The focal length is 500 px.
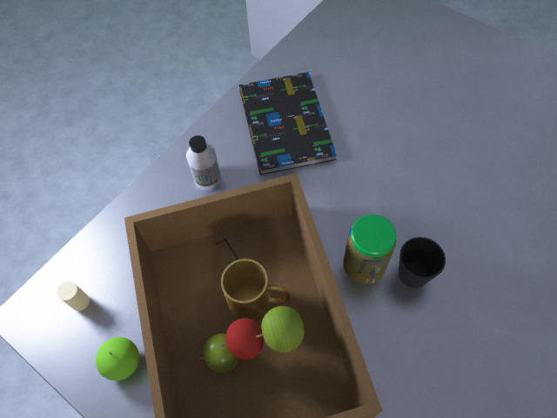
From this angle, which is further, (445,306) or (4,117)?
(4,117)

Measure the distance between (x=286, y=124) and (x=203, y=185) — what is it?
0.721 ft

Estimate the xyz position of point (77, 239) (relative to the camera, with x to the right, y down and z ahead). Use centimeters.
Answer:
(-38.3, 5.7, 95.6)

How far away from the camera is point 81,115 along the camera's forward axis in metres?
2.166

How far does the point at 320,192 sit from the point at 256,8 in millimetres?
1321

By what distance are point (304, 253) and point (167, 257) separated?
0.827ft

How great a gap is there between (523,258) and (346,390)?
0.403 metres

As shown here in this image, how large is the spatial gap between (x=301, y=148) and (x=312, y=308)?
0.331 metres

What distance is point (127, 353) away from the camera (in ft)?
2.604

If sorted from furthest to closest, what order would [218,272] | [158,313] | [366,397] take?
[218,272]
[158,313]
[366,397]

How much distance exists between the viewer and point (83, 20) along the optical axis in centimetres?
245.5

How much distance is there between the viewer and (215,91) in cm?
220.9

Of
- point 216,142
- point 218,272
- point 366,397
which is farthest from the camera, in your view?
point 216,142

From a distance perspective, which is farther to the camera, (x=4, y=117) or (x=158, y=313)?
(x=4, y=117)

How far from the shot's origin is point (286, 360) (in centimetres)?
83.2

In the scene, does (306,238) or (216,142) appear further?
(216,142)

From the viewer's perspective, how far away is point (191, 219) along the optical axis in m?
0.877

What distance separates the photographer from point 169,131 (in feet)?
6.916

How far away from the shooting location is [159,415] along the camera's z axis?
0.687 metres

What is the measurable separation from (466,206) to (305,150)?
1.086ft

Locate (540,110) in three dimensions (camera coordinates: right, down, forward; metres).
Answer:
(0.556, -0.210, 1.070)

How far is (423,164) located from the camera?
3.324 feet

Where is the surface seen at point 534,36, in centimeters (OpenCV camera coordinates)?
(117.7, -79.3, 230.9)
